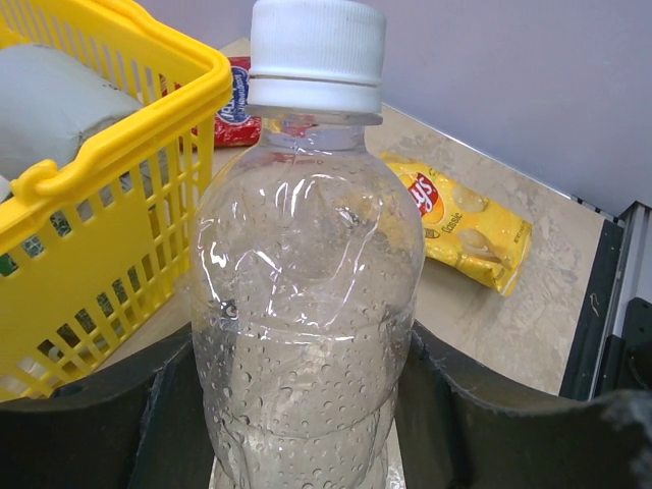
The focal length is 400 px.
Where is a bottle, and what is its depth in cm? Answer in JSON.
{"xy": [307, 254], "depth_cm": 8.0}
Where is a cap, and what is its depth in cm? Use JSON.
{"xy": [318, 50], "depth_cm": 7.8}
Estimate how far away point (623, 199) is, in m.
0.616
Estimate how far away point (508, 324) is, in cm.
46.3
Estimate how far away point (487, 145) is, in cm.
68.1
